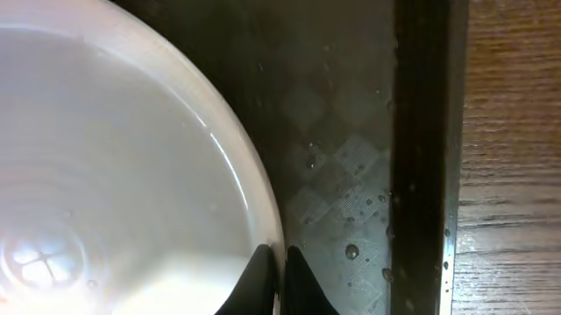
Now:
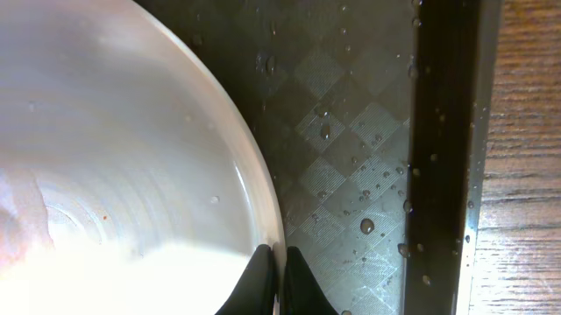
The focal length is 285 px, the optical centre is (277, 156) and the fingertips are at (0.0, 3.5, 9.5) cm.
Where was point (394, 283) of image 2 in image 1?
[380, 308]
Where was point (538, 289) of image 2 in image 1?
[517, 311]
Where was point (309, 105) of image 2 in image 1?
[295, 137]
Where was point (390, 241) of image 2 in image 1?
[374, 266]
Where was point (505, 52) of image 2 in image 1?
[475, 89]
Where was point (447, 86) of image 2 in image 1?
[423, 119]
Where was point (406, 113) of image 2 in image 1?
[386, 144]
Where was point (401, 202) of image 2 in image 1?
[384, 228]
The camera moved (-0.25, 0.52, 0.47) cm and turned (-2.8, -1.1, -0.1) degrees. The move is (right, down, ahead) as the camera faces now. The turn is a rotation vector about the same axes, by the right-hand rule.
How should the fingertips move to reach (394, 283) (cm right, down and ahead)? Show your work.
Same point in image 1: (380, 308)
Lens distortion: small
With the camera's turn undone = (380, 308) rotated by (2.8, 1.1, 0.1) degrees = (383, 292)
Disparity in x = 383 - 394 = -11 px
Pixels from centre = 383 - 277 = 106 px
Depth = (focal length * move right - pixels from centre * move ahead) / disparity = (285 * (-0.25) - 106 * 0.47) / (-11) = (-71.25 - 49.82) / (-11) = -121.07 / (-11) = 11.0 cm
Right of the camera = (x - centre x) * depth / focal length = (394 - 277) * 11.0 / 285 = 4.5 cm
Down from the camera = (y - centre y) * depth / focal length = (283 - 156) * 11.0 / 285 = 4.9 cm
From the fingertips = (right, down, depth) - fingertips = (4.5, 4.9, 11.0) - (0.0, 3.5, 9.5) = (4.5, 1.4, 1.5) cm
If I closed now, would that point be between the fingertips? no
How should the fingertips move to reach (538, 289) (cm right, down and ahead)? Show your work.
Same point in image 1: (517, 311)
Lens distortion: small
With the camera's turn undone = (517, 311) rotated by (2.8, 1.1, 0.1) degrees = (520, 296)
Disparity in x = 520 - 538 = -18 px
Pixels from centre = 520 - 277 = 243 px
Depth = (focal length * move right - pixels from centre * move ahead) / disparity = (285 * (-0.25) - 243 * 0.47) / (-18) = (-71.25 - 114.21) / (-18) = -185.46 / (-18) = 10.3 cm
Right of the camera = (x - centre x) * depth / focal length = (538 - 277) * 10.3 / 285 = 9.4 cm
Down from the camera = (y - centre y) * depth / focal length = (289 - 156) * 10.3 / 285 = 4.8 cm
From the fingertips = (right, down, depth) - fingertips = (9.4, 4.8, 10.3) - (0.0, 3.5, 9.5) = (9.4, 1.3, 0.8) cm
If I closed now, would that point be between the fingertips? no
